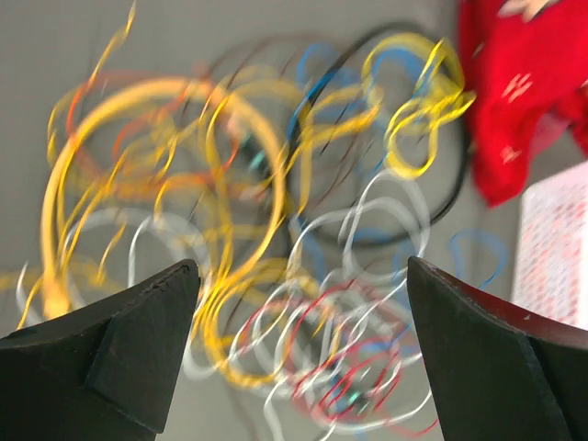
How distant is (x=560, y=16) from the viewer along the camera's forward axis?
1.146ft

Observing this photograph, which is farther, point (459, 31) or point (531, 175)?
point (531, 175)

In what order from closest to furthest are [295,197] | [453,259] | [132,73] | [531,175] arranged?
[132,73]
[295,197]
[453,259]
[531,175]

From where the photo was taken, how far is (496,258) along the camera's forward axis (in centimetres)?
44.5

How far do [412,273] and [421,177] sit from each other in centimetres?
27.4

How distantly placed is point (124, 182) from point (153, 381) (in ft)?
0.623

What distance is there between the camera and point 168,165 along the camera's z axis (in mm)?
272

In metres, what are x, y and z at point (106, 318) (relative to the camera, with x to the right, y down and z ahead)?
(-0.047, 0.024, 0.086)

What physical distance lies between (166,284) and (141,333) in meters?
0.021

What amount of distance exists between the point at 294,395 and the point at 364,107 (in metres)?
0.280

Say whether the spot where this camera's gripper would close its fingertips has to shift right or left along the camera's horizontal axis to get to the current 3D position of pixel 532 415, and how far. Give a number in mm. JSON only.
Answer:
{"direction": "right", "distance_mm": 44}

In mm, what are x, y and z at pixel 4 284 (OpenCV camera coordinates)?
(-189, 40, 227)

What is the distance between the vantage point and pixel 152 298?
0.105m

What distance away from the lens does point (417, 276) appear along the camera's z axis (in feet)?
0.441

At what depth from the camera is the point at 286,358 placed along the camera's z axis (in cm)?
31.6

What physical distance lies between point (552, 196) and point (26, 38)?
523 mm

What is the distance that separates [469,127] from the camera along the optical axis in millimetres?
406

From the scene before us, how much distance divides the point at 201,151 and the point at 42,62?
117mm

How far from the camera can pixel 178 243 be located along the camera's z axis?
274 millimetres

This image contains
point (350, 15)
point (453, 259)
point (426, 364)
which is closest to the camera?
point (426, 364)

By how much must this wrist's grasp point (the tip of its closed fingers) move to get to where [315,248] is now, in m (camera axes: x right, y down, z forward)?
(0.014, 0.006, 0.180)

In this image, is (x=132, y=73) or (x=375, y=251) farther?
(x=375, y=251)

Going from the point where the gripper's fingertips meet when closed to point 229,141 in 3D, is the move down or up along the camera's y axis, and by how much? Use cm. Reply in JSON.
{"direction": "up", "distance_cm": 8.5}

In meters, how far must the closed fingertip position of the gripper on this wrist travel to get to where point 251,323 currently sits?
0.169

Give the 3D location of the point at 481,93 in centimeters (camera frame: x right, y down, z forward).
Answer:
(19.5, -13.6, 37.9)

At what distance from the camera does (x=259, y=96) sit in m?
0.306

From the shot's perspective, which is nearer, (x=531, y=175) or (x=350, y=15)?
(x=350, y=15)
